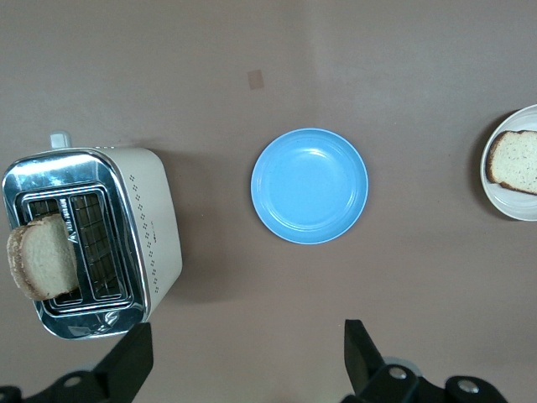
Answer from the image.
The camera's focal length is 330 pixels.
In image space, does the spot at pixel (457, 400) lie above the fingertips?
No.
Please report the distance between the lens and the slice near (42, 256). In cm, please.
38.7 cm.
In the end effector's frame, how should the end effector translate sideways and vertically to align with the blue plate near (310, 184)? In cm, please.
Right by 7.9 cm and up by 6.3 cm.
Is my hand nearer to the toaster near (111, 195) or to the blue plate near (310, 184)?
The toaster.
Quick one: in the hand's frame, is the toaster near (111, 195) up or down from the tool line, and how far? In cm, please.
Up by 5.4 cm.
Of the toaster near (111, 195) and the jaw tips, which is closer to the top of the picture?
The toaster near (111, 195).
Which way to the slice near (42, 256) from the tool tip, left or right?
Left.
